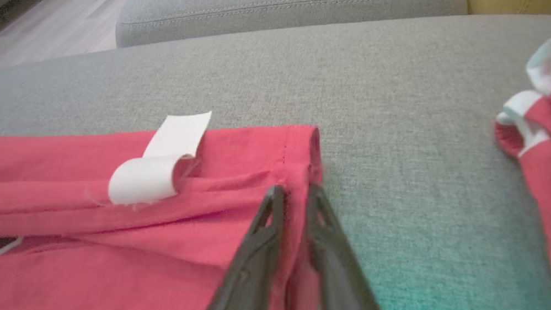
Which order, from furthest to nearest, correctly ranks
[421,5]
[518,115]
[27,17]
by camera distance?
[27,17] > [421,5] > [518,115]

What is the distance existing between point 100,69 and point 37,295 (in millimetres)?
208

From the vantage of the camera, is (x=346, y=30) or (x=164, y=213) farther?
(x=346, y=30)

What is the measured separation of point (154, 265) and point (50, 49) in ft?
5.62

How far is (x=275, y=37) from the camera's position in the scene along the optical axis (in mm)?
245

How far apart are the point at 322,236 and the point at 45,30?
2064mm

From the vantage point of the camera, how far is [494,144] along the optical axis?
0.400 feet

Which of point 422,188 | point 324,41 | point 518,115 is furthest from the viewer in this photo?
point 324,41

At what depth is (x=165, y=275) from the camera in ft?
0.34

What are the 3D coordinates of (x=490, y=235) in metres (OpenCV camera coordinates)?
(0.083, 0.031, 0.097)

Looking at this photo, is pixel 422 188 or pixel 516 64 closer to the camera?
pixel 422 188

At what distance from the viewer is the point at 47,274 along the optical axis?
0.11m

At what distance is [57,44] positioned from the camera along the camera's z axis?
1.37 m

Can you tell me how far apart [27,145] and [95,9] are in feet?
6.05

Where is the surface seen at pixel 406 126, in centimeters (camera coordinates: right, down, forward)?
(6.8, -1.5, 13.8)

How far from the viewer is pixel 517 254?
91 millimetres

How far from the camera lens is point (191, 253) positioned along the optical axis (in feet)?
0.32

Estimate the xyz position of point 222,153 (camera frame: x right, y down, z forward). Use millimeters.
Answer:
(-23, 0, 121)

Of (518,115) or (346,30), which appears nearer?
(518,115)

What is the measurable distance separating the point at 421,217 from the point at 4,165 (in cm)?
20.2

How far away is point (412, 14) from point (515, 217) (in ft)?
1.04

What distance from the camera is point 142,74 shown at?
230 mm

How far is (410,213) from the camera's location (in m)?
0.11
